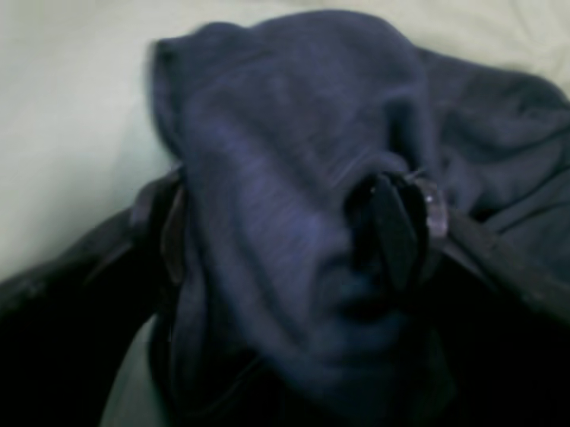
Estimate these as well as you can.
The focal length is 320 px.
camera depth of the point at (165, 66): 4 in
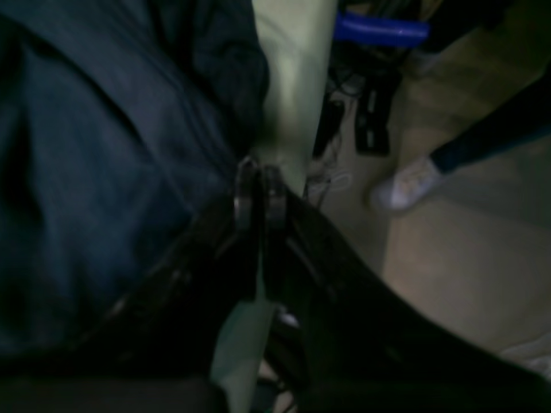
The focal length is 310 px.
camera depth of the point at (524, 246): 41 in
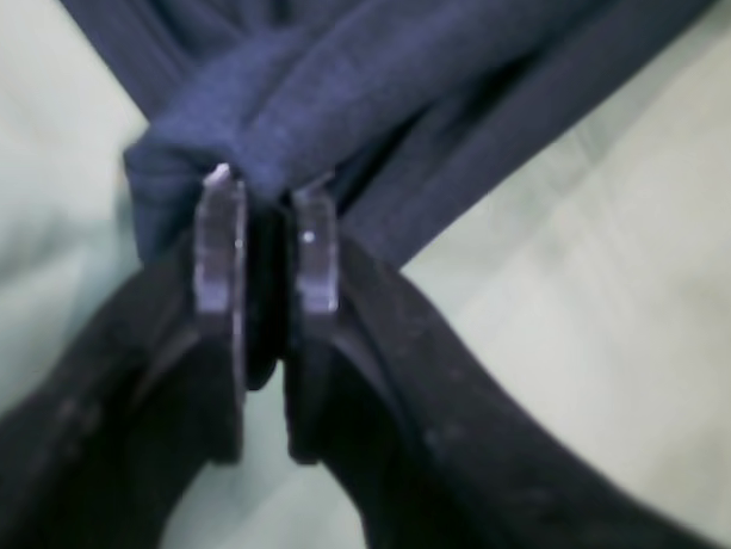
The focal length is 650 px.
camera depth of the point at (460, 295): 10 in
